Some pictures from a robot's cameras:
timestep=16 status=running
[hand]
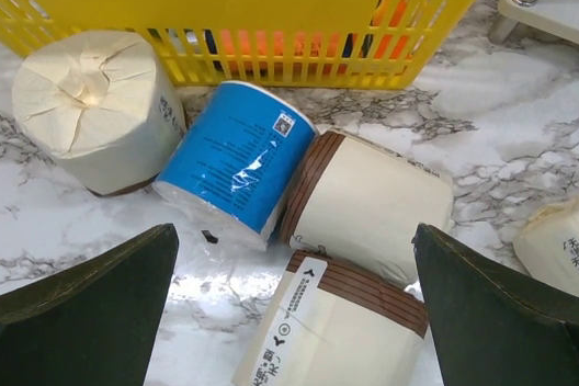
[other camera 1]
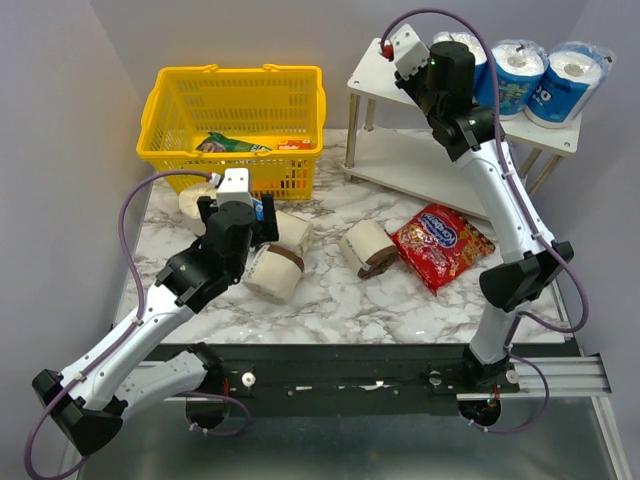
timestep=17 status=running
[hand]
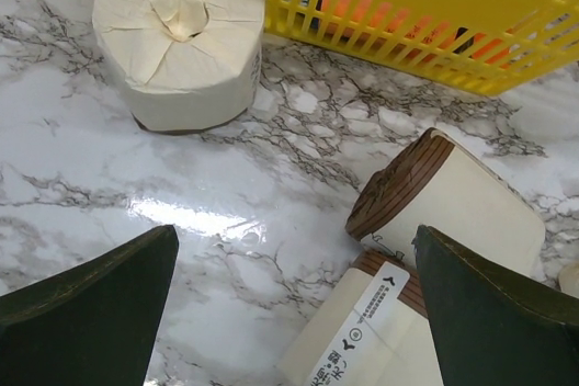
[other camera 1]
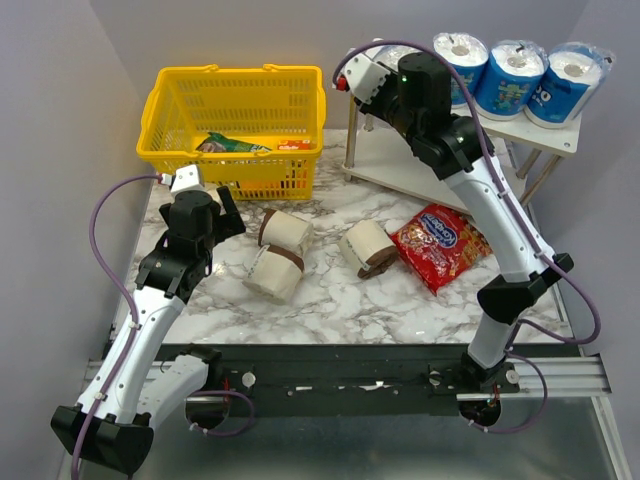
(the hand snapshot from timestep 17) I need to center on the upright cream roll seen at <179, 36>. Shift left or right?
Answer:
left
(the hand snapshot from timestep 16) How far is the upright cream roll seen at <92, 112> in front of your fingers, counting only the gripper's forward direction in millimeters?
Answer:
166
